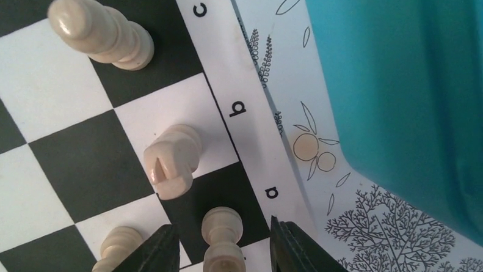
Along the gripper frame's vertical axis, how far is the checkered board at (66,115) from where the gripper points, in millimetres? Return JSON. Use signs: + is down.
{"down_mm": -39}
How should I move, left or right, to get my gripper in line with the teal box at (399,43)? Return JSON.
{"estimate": "right"}
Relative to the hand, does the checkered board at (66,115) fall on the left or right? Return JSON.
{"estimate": "left"}
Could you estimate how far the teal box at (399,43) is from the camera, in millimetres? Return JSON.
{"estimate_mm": 56}
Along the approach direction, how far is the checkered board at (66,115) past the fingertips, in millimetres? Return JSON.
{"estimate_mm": 22}
